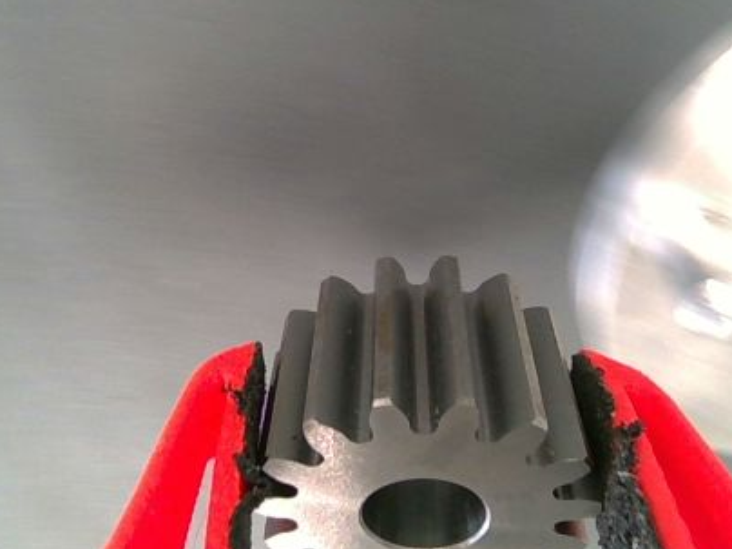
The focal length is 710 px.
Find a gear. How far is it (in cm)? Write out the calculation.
Position in the image: (428, 448)
Endpoints: (265, 436), (580, 427)
Size in pixels = √((580 − 265)² + (436 − 427)²) = 315 px
Actual size ≈ 3.7 cm
Distance from the camera = focal length × actual size / size in pixels = 710 × 3.7 / 315 = 8.3 cm
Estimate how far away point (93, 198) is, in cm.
14.3
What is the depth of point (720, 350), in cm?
16.5
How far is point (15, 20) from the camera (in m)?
0.122
